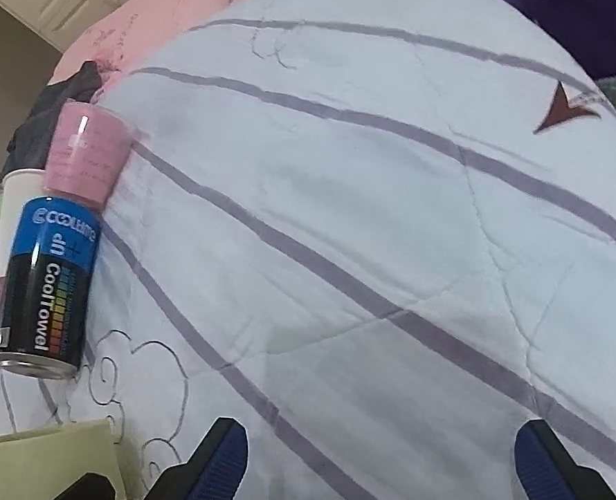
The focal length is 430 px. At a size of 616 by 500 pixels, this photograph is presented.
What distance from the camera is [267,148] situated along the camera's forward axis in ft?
0.738

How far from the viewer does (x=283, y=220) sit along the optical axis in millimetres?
196

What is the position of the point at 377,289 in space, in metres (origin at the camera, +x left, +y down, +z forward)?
(-0.026, 0.015, 0.157)

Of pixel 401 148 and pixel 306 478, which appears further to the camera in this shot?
pixel 401 148

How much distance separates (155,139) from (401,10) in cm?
19.4

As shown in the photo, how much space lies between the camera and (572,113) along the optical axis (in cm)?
14.5

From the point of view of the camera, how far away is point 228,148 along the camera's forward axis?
0.804 ft

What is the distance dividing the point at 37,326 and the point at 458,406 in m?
0.240

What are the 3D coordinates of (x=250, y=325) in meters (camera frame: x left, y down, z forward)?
(0.025, 0.032, 0.182)

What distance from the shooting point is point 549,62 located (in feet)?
0.530

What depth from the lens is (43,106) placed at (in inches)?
41.23

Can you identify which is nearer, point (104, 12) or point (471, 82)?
point (471, 82)

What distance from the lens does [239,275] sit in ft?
0.646

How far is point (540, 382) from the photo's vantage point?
113mm

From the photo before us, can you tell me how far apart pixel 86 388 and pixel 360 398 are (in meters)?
0.191

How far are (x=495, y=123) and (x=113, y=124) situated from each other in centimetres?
26.0

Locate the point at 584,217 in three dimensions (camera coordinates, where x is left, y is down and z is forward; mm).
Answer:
(-95, -15, 127)

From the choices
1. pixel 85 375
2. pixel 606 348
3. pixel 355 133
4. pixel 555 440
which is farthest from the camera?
pixel 85 375

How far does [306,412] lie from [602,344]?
108 millimetres

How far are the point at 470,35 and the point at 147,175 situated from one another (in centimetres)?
22.4

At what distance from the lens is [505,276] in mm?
133

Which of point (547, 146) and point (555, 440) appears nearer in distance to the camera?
point (555, 440)

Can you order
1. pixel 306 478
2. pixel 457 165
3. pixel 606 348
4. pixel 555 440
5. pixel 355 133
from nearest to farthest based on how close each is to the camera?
1. pixel 555 440
2. pixel 606 348
3. pixel 306 478
4. pixel 457 165
5. pixel 355 133
